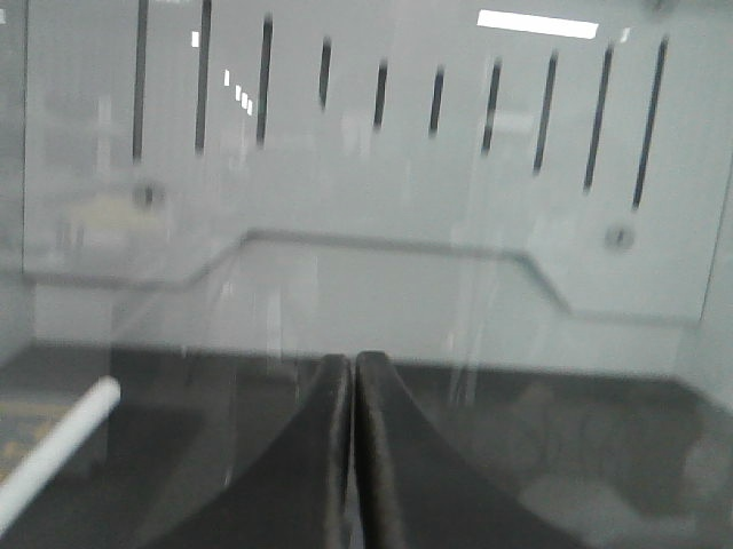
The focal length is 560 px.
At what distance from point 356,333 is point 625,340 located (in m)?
0.538

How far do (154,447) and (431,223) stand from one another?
1.892ft

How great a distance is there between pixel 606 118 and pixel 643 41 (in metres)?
0.145

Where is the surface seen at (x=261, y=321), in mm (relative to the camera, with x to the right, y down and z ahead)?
(-166, 126, 1031)

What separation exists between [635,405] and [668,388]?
0.159 metres

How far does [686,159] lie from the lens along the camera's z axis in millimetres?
1039

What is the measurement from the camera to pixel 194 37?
907 millimetres

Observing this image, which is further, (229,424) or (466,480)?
(229,424)

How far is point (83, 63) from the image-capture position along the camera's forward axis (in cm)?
89.3

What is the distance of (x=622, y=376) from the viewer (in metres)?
1.135

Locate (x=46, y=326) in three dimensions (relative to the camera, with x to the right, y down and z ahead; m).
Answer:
(-0.536, 0.127, 0.991)

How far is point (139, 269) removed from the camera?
970 millimetres

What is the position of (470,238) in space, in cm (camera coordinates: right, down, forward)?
(21.5, -2.8, 102.3)

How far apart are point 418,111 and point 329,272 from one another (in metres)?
0.327

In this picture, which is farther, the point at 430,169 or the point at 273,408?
the point at 430,169

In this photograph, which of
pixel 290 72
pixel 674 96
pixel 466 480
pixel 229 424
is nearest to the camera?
pixel 466 480

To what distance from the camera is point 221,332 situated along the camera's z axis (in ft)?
3.371

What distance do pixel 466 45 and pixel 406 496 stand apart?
0.992 meters

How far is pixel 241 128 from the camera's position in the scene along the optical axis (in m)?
0.940

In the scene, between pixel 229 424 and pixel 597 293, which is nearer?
pixel 229 424

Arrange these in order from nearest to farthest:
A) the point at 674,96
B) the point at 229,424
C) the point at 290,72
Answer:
the point at 229,424 → the point at 290,72 → the point at 674,96

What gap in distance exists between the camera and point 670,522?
2.166 feet

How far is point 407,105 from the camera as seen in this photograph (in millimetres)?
966
